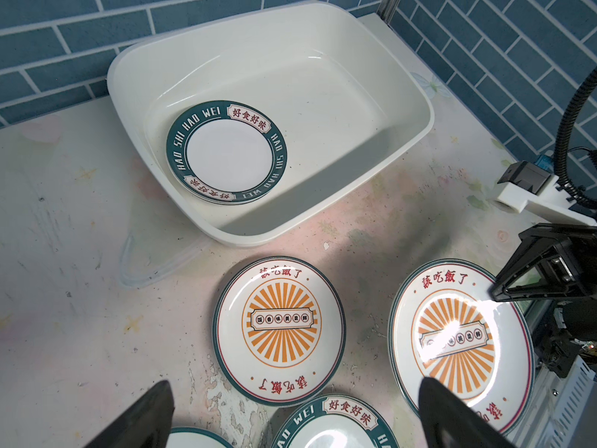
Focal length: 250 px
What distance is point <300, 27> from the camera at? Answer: 0.501 metres.
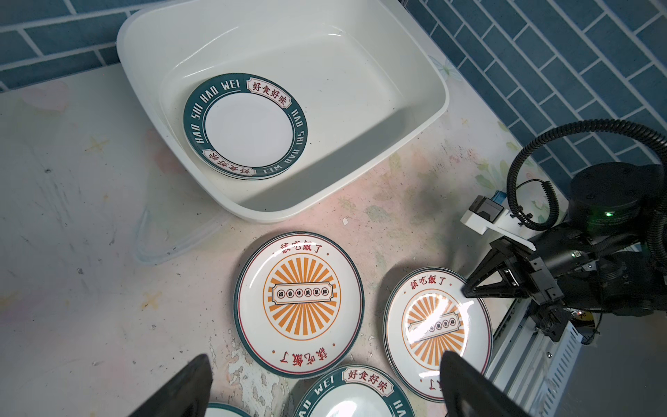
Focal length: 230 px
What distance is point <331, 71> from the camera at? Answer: 0.471 metres.
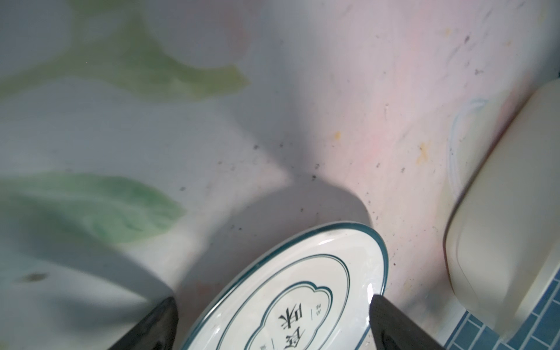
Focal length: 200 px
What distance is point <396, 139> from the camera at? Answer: 0.144 metres.
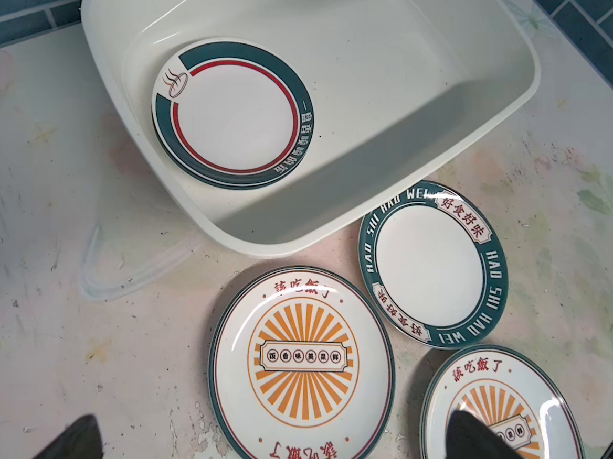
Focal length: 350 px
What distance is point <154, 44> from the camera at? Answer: 0.387 metres.
